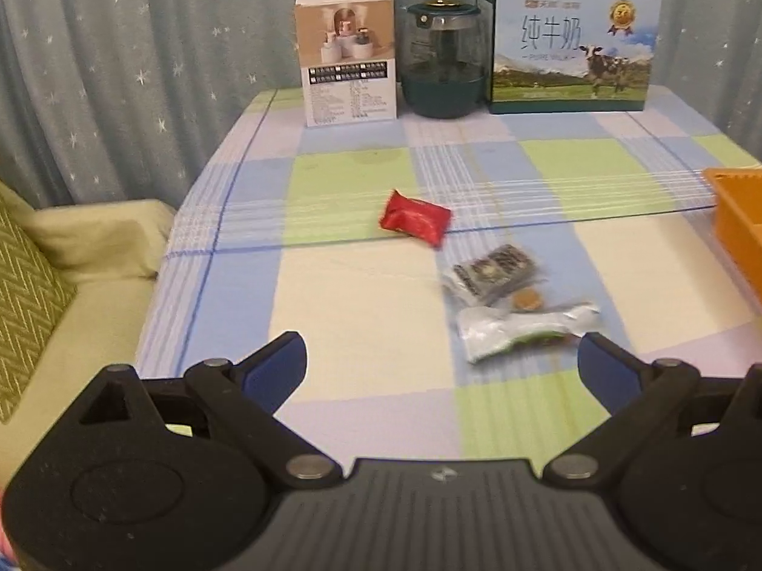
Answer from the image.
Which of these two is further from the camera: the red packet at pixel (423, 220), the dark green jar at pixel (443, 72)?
Looks like the dark green jar.
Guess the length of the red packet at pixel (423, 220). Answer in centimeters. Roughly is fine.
I'd say 6 cm.
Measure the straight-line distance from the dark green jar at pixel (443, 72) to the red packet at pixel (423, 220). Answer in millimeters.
I'd say 277 mm.
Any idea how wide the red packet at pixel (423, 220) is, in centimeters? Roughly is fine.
Roughly 4 cm.
